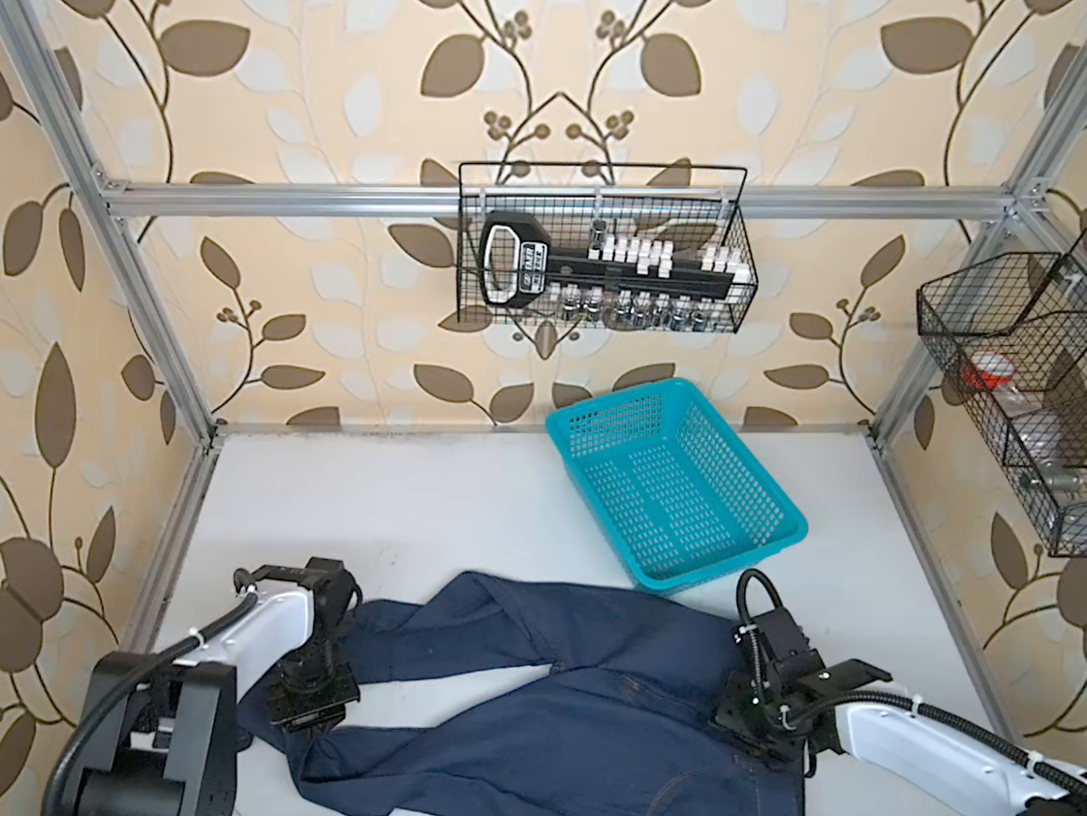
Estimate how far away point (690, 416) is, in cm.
114.4
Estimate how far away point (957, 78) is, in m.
0.838
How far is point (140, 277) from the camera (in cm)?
102.0
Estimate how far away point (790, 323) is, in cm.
110.6
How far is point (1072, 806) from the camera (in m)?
0.460
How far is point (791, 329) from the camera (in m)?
1.112
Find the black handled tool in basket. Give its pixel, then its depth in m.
(514, 249), 0.842 m
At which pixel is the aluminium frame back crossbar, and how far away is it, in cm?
(119, 204), 93.1 cm
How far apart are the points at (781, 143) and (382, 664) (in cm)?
84.7
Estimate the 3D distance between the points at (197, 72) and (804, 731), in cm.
97.0
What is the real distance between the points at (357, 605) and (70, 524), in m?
0.380
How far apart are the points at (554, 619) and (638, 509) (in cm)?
25.8
